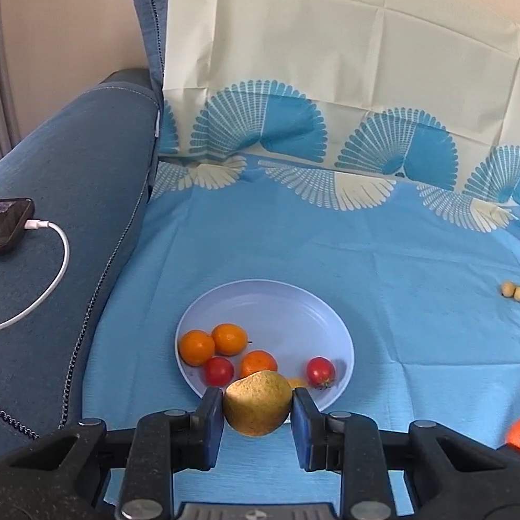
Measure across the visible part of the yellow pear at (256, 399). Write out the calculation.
Actual span ≈ 2.2 cm
Edges: (246, 377), (271, 431)
Span in pixels = √((271 - 246)² + (431 - 377)²) = 60 px
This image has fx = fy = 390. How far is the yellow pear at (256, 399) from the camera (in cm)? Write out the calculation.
Distance = focal length × actual span / span in pixels = 390 × 2.2 / 60 = 14.3 cm
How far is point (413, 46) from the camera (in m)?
0.58
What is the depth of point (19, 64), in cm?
72.0
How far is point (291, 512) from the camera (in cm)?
6.1
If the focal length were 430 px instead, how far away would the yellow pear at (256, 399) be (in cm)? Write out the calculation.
Distance = focal length × actual span / span in pixels = 430 × 2.2 / 60 = 15.8 cm
